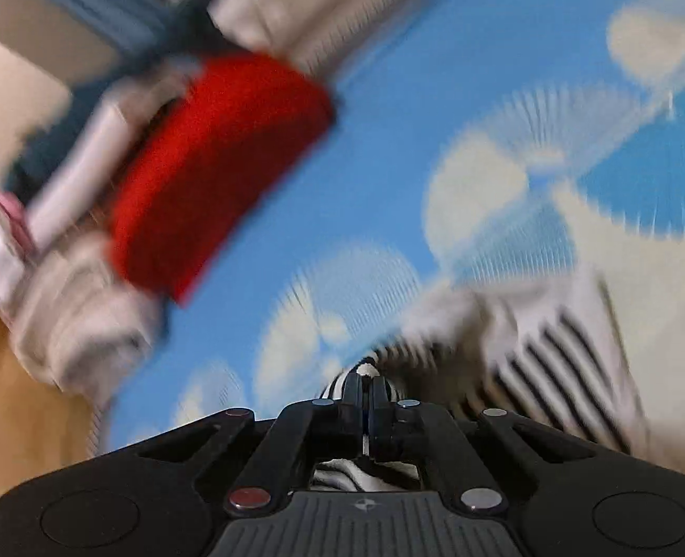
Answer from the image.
**How much distance separates the camera from the spot at pixel (666, 376)?
A. 46.5 cm B. 18.5 cm C. 11.6 cm D. 29.3 cm**
B

**How far is the spot at pixel (645, 185) located from the spot at pixel (113, 10)?
A. 90.5 cm B. 188.0 cm C. 390.7 cm**
B

**The spot at pixel (295, 55) is how far from the spot at pixel (266, 81)?
A. 46.8 cm B. 26.3 cm**
A

